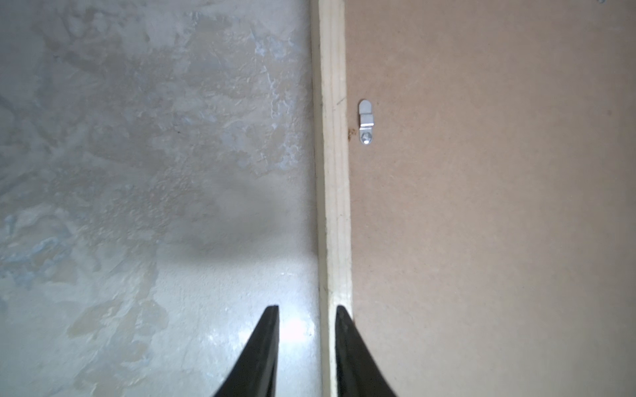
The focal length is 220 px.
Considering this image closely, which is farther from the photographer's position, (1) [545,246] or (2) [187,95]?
(1) [545,246]

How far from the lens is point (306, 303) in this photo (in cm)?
13.9

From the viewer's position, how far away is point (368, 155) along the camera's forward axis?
0.14 m

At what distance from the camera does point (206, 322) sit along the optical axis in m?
0.13

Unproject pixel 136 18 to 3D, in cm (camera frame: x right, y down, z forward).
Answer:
(-9.0, -8.7, 11.9)

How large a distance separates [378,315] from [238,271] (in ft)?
0.30

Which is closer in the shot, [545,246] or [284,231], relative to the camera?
[284,231]

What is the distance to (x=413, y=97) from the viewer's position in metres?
0.14

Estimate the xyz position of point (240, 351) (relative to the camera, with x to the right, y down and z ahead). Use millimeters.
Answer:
(-39, 90, 134)

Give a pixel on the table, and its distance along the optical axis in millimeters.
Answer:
[137, 172], 122 millimeters

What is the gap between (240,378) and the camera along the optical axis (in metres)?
0.06

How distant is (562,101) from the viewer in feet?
0.53

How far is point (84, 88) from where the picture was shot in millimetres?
116

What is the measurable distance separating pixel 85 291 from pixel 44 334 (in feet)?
0.09

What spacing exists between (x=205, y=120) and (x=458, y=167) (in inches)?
6.37

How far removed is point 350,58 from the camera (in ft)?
0.44

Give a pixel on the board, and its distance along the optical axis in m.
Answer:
[482,206], 0.152 m

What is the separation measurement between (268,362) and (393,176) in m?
0.11
